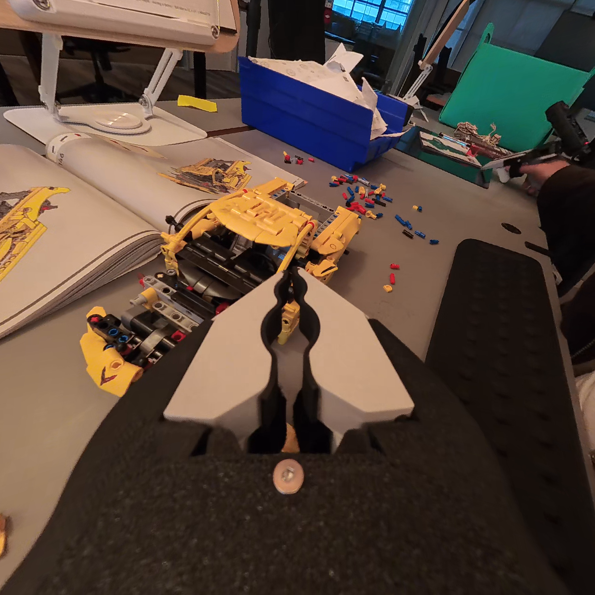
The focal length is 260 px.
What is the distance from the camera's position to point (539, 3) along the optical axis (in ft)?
14.249

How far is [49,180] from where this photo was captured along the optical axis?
0.229 metres

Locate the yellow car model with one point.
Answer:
(239,250)

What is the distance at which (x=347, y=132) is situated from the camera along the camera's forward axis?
439 millimetres

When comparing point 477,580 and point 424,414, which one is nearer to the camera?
point 477,580

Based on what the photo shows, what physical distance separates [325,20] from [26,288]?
5.779m

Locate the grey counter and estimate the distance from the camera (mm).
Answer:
[417,293], 287 mm

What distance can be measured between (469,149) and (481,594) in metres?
1.090

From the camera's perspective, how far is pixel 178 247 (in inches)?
7.40

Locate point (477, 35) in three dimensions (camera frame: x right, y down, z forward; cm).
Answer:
(346.0, -503.3, 498.0)

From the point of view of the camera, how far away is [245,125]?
534 mm

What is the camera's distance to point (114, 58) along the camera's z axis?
267.0cm

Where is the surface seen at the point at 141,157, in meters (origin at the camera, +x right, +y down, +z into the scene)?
(-0.182, -0.164, 0.300)

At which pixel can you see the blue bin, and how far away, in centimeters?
[306, 119], 46.4 centimeters

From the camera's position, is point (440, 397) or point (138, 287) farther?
point (138, 287)

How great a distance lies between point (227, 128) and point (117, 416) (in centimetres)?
57.4

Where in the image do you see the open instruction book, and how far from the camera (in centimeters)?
(85, 226), 20.6 centimeters

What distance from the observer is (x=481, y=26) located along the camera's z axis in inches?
192.55

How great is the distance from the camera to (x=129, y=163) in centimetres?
26.8

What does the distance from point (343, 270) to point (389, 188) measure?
28.5 cm

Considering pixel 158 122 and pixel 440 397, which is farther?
pixel 158 122
